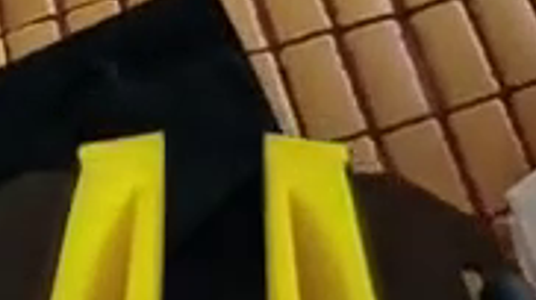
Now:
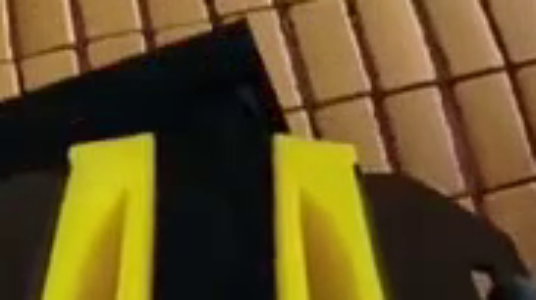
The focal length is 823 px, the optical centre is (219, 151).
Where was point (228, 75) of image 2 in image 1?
[199, 32]
